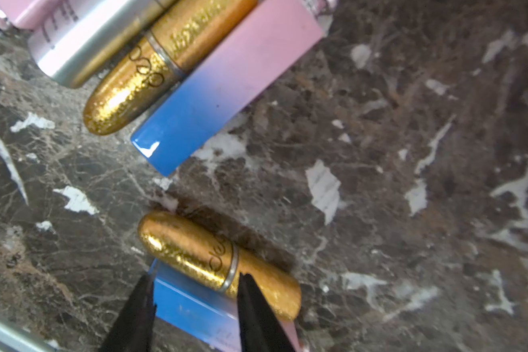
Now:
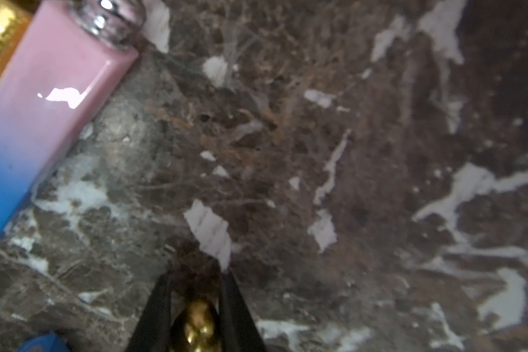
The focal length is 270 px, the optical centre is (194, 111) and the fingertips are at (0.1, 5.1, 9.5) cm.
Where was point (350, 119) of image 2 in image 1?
[457, 106]
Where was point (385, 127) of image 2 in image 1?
[483, 116]
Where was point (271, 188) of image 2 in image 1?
[383, 156]
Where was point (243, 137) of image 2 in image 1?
[370, 111]
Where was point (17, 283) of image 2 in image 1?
[145, 219]
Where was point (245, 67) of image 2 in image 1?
[385, 56]
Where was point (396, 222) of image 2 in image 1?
[477, 196]
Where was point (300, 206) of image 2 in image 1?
[403, 174]
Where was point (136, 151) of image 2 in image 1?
[280, 113]
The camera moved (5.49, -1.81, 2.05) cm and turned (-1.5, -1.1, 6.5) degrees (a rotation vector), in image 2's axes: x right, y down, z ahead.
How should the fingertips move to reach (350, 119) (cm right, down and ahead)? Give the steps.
Match in image 1: (457, 106)
Lens distortion: small
Without the rotation = (457, 106) rotated by (1.5, 1.1, -6.5) degrees = (465, 68)
Parallax in x = 465 - 350 = 115 px
Pixels from centre = 465 - 194 = 271 px
Depth = (focal length * move right - pixels from centre * move ahead) / parallax = (270 * 5.49 - 271 * 2.05) / 115 = (1482.3 - 555.55) / 115 = 926.75 / 115 = 8.1 cm
Right of the camera = (x - centre x) * depth / focal length = (350 - 194) * 8.1 / 270 = 4.7 cm
Down from the camera = (y - centre y) * depth / focal length = (119 - 111) * 8.1 / 270 = 0.2 cm
From the fingertips = (right, down, depth) - fingertips = (4.7, 0.2, 8.1) - (0.1, 5.1, 9.5) = (4.6, -4.9, -1.4) cm
Would the fingertips close on that exact spot? no
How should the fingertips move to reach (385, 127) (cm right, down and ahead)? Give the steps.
Match in image 1: (483, 116)
Lens distortion: small
Without the rotation = (483, 116) rotated by (1.5, 1.1, -6.5) degrees = (493, 75)
Parallax in x = 493 - 385 = 108 px
Pixels from centre = 493 - 194 = 299 px
Depth = (focal length * move right - pixels from centre * move ahead) / parallax = (270 * 5.49 - 299 * 2.05) / 108 = (1482.3 - 612.95) / 108 = 869.35 / 108 = 8.0 cm
Right of the camera = (x - centre x) * depth / focal length = (385 - 194) * 8.0 / 270 = 5.7 cm
Down from the camera = (y - centre y) * depth / focal length = (127 - 111) * 8.0 / 270 = 0.5 cm
From the fingertips = (right, down, depth) - fingertips = (5.7, 0.5, 8.0) - (0.1, 5.1, 9.5) = (5.6, -4.6, -1.5) cm
Would the fingertips close on that exact spot? no
